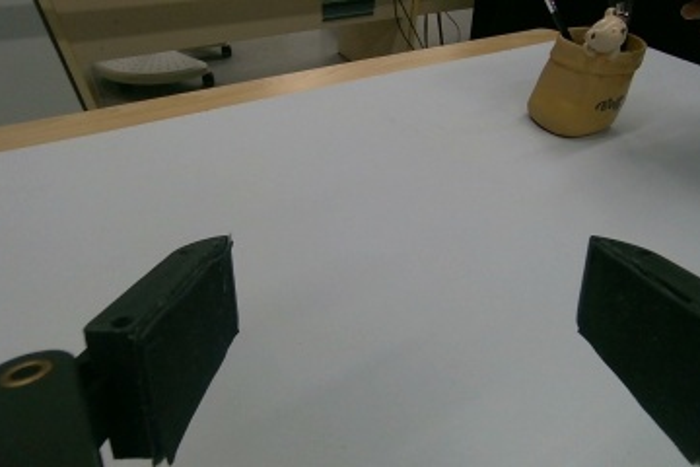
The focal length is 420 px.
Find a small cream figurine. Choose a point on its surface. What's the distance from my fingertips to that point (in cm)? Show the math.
Where the fingertips would meet: at (400, 261), depth ≈ 11.4 cm
Small cream figurine: at (605, 35), depth ≈ 32.6 cm
Forward = object depth - fingertip depth = 32.6 - 11.4 = 21.2 cm
Right of the fingertips ≈ 17.8 cm
Down from the fingertips ≈ -16.1 cm
Straight-line distance = √(forward² + right² + down²) = √(21.2² + 17.8² + (-16.1)²) = 32.0 cm
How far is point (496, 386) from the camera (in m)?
0.206
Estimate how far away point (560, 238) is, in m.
0.288
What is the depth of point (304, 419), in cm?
19.2
